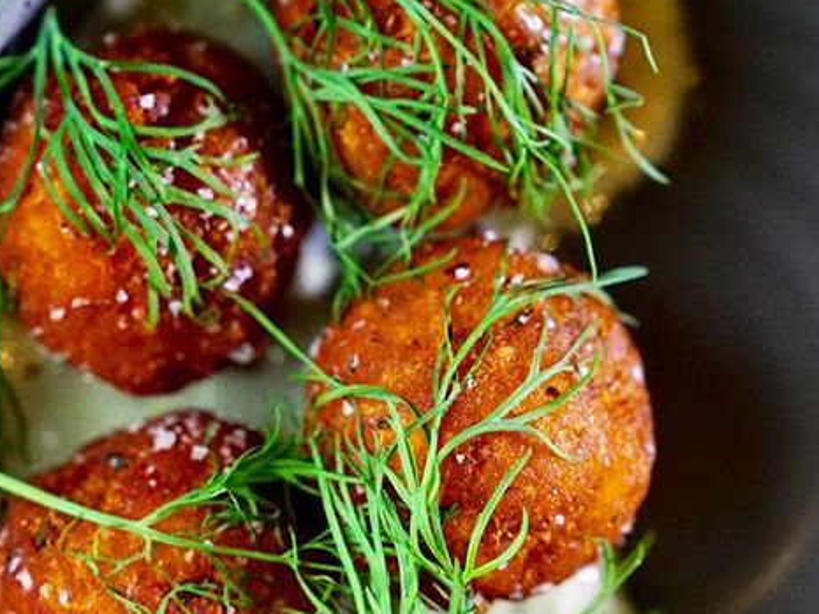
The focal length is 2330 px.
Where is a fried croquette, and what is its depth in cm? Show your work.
Position in the image: (108, 275)
Edge pixels: (97, 373), (221, 46)
Size in the image = √((221 - 97)² + (373 - 46)²) = 350 px
Physical size ≈ 3.9 cm
Depth = focal length × physical size / size in the image = 2330 × 3.9 / 350 = 26.0 cm
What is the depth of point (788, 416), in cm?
29.9
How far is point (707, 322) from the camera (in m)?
0.297
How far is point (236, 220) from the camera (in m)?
0.255
